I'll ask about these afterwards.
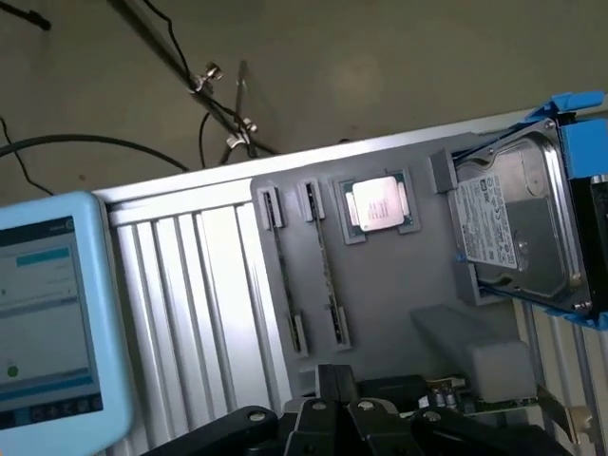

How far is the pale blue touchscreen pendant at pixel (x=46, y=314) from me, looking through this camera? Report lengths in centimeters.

Roughly 31.1 cm

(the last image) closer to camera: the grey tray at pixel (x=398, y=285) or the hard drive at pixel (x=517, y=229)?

The hard drive

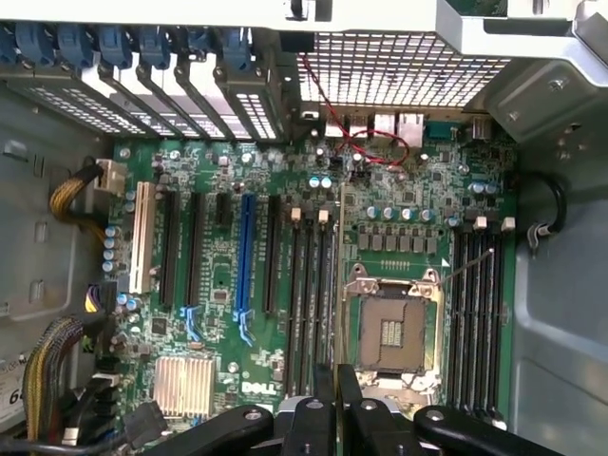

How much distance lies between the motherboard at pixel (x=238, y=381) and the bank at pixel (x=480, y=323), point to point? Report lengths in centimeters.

Roughly 19.2 cm

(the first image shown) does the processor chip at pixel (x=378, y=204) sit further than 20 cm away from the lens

Yes

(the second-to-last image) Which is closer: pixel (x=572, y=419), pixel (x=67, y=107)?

Pixel (x=572, y=419)

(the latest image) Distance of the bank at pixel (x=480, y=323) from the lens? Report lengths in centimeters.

Roughly 28.0 cm

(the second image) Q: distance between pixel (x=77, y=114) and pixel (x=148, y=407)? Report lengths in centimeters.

Roughly 20.3 cm

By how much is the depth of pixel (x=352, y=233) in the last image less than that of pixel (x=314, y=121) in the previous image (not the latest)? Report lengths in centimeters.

87.9 cm

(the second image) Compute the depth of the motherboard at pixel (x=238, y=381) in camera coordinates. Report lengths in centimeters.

Roughly 29.2 cm

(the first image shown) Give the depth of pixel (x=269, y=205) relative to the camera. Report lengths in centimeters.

Roughly 30.8 cm

